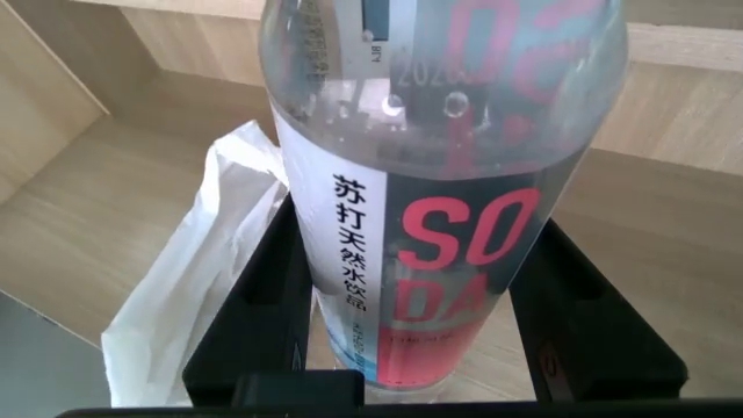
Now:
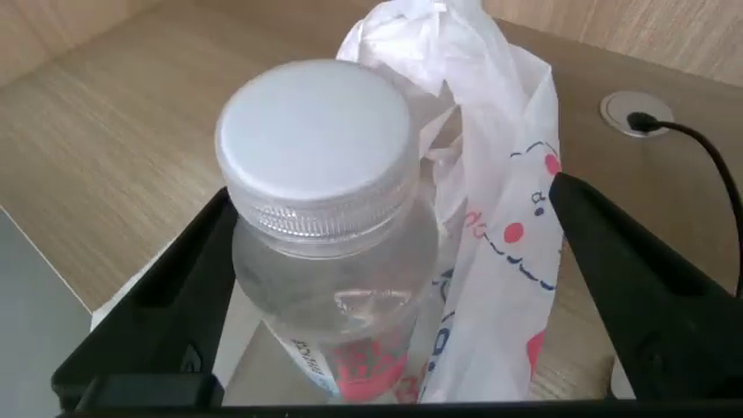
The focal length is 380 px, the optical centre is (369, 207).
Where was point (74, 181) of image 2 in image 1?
[62, 271]
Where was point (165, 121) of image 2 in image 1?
[114, 218]
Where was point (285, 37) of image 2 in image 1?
[186, 140]
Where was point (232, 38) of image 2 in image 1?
[149, 147]
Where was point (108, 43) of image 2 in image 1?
[59, 167]
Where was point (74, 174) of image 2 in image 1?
[61, 267]
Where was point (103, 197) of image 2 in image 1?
[85, 277]
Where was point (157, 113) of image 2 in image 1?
[107, 214]
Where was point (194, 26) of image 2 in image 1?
[120, 141]
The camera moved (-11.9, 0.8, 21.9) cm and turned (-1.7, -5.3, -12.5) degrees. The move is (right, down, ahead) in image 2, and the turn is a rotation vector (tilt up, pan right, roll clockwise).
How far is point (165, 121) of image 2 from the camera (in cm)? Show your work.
Same point in image 1: (114, 218)
Lens distortion: small
Without the rotation = (114, 218) rotated by (1.7, 5.3, 12.5) degrees = (166, 158)
Parallax in y = 158 − 121 = 37 px
Pixels from centre = 158 − 207 = -49 px
Depth = (focal length × move down − pixels from centre × move ahead) / parallax = (380 × 0.8 − (-49) × 21.9) / 37 = (304 − (-1073.1)) / 37 = 1377.1 / 37 = 37.2 cm
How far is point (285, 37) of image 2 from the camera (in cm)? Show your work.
Same point in image 1: (186, 140)
Lens distortion: small
Without the rotation = (186, 140) rotated by (1.7, 5.3, 12.5) degrees = (245, 98)
Parallax in y = 98 − 37 = 61 px
Pixels from centre = 98 − 207 = -109 px
Depth = (focal length × move down − pixels from centre × move ahead) / parallax = (380 × 0.8 − (-109) × 21.9) / 61 = (304 − (-2387.1)) / 61 = 2691.1 / 61 = 44.1 cm
